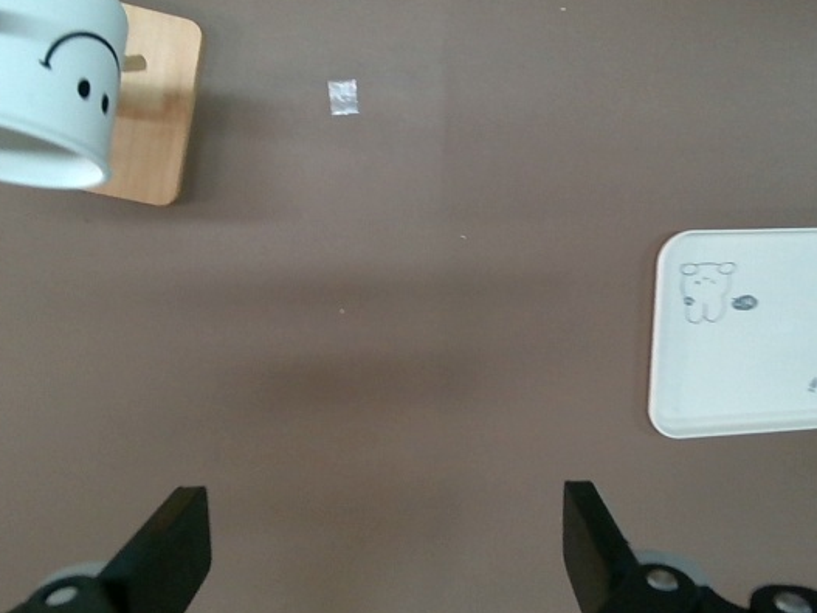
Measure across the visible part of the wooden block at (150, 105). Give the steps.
True size ≈ 15.9 cm
Endpoints: (133, 199), (167, 14)
Size in the image = sqrt((167 - 133)^2 + (199 - 14)^2) = 188 px
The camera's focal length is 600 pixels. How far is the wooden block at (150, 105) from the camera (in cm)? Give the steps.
Depth = focal length * true size / size in the image = 600 * 15.9 / 188 = 50.7 cm
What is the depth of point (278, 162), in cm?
53.9
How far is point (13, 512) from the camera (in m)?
0.565
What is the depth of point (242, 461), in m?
0.583
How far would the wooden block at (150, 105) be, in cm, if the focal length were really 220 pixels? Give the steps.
Depth = focal length * true size / size in the image = 220 * 15.9 / 188 = 18.6 cm
